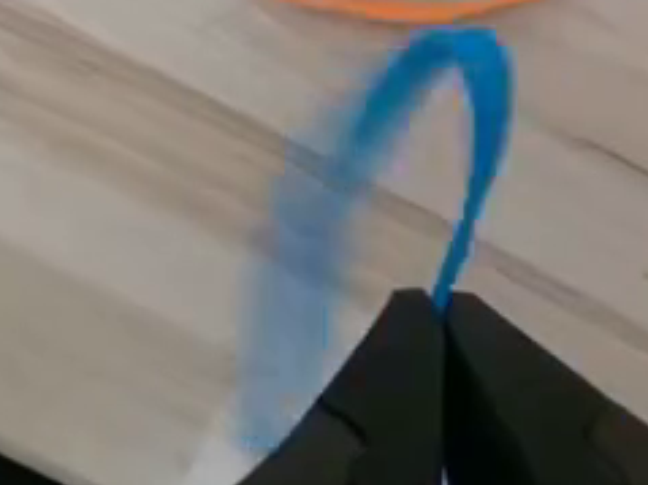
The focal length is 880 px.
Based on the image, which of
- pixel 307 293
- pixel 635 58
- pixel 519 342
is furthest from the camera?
pixel 307 293

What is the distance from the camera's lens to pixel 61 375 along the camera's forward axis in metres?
0.193

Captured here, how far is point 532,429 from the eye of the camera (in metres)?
0.071

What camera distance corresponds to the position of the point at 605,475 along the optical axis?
6.4cm

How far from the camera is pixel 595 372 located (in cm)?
17.8

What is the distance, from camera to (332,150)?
170mm

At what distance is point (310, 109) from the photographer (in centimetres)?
16.8

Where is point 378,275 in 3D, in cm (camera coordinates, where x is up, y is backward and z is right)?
(-0.6, -17.7, 1.1)

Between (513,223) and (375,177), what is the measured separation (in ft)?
0.093

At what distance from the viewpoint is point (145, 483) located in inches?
7.84

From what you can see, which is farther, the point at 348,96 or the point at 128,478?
the point at 128,478

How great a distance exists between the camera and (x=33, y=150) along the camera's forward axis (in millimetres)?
177

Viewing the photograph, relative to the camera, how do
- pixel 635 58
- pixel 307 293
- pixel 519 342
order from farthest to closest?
pixel 307 293, pixel 635 58, pixel 519 342

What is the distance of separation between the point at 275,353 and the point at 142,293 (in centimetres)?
3.0

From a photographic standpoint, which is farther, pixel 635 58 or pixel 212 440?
pixel 212 440

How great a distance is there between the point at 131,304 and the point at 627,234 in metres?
0.101

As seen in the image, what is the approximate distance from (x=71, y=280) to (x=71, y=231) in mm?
11

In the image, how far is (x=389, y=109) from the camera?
0.166 meters

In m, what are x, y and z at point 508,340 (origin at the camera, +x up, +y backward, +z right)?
(-0.010, -0.090, 0.019)

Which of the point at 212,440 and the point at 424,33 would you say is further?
the point at 212,440

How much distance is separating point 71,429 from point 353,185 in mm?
83

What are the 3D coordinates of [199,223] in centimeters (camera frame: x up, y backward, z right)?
(0.4, -17.8, -2.5)

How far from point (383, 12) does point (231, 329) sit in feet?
0.235
